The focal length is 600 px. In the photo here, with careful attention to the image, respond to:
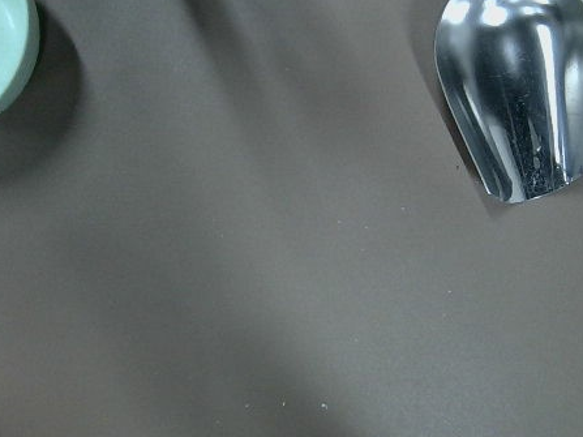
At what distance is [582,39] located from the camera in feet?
1.148

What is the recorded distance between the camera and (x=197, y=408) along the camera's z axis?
40.7 centimetres

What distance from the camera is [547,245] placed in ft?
1.277

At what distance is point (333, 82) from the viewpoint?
1.297ft

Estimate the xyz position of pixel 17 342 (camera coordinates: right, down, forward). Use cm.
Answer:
(-18.0, 8.2, 41.2)

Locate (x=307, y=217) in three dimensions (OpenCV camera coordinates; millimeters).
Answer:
(10, -1, 399)

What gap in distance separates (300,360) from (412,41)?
0.735ft

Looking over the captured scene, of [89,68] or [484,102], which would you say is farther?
[89,68]

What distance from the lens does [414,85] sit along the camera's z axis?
0.392 meters

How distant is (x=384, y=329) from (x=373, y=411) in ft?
0.182

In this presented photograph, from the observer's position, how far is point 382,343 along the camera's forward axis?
39.8cm

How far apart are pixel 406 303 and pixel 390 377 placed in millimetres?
51

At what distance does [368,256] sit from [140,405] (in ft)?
0.592

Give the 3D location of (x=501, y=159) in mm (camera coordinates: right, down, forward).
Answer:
(132, -37, 372)

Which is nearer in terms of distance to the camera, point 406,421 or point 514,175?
point 514,175

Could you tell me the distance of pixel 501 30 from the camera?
35.4 cm

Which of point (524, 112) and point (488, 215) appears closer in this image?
point (524, 112)

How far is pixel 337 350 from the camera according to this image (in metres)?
0.400

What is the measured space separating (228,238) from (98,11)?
0.558ft

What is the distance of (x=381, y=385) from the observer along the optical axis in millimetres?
399

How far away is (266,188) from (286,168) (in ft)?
0.060
